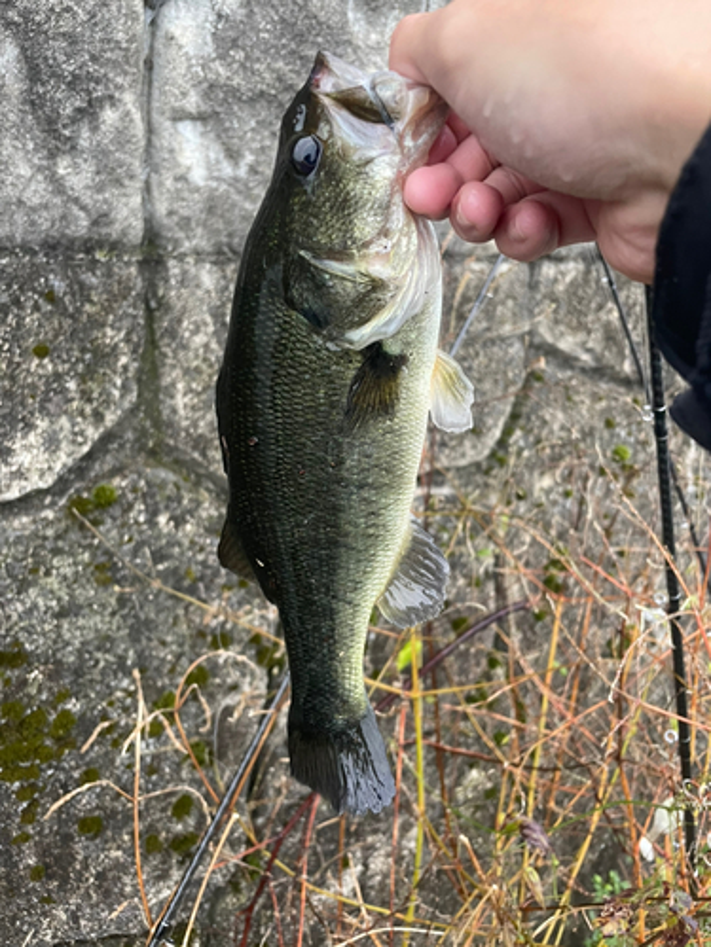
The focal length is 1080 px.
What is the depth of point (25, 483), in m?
0.739
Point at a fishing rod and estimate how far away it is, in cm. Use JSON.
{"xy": [674, 571], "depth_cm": 69.8}
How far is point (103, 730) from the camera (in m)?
0.776
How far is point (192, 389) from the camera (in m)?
0.785
